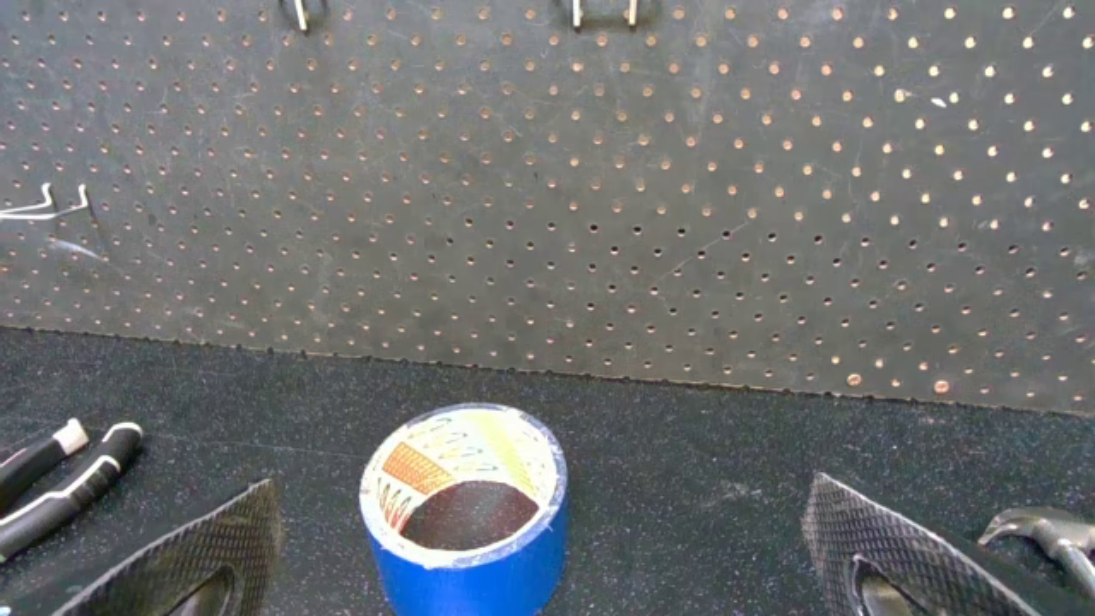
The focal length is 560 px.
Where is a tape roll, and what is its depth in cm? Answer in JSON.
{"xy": [471, 574], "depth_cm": 20.3}
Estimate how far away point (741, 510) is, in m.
0.282
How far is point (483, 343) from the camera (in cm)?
38.0
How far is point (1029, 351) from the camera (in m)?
0.324
